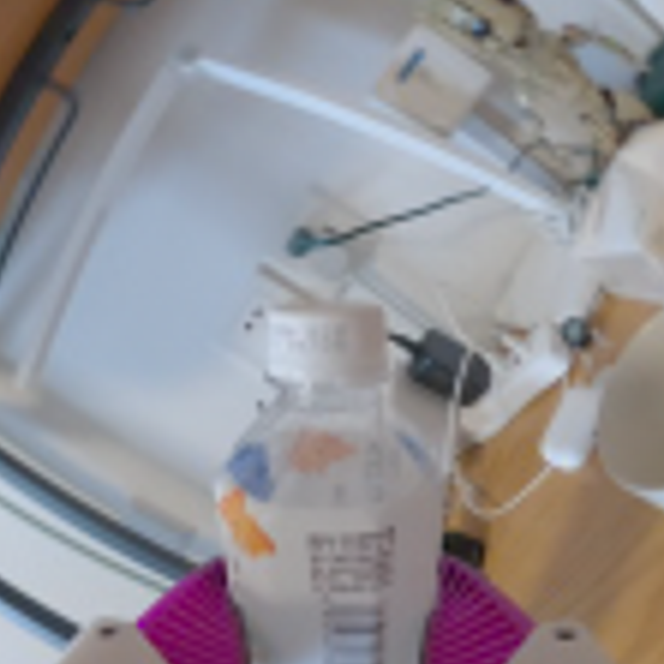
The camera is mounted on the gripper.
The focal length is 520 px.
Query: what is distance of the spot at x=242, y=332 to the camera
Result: 0.504 m.
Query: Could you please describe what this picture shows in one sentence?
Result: A gripper with magenta fingers holds a clear, white-capped bottle in front of a blurry, cluttered scene with a white panel or tray, cables and a wooden surface.
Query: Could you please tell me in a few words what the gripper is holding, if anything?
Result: A clear bottle with a white cap
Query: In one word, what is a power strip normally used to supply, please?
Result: Electricity
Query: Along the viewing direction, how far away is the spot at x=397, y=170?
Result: 0.480 m.
